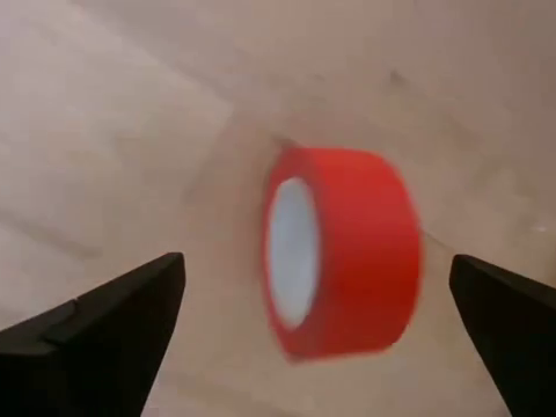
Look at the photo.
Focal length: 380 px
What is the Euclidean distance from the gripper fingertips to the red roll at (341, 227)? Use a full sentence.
The straight-line distance between the gripper tips and the red roll at (341, 227) is 28mm.
